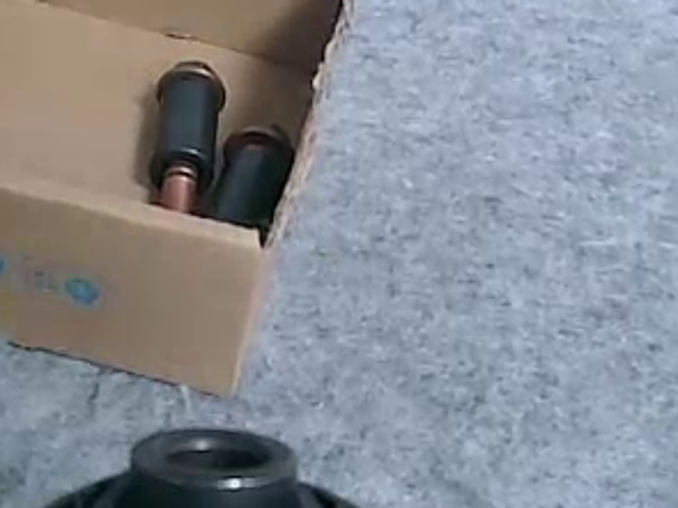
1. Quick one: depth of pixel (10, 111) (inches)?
12.1 inches
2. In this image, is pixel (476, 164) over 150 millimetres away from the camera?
Yes
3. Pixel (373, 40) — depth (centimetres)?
37.8 centimetres
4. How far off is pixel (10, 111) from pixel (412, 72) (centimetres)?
13.9 centimetres
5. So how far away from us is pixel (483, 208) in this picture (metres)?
0.318 metres
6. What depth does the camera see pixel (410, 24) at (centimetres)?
39.1 centimetres
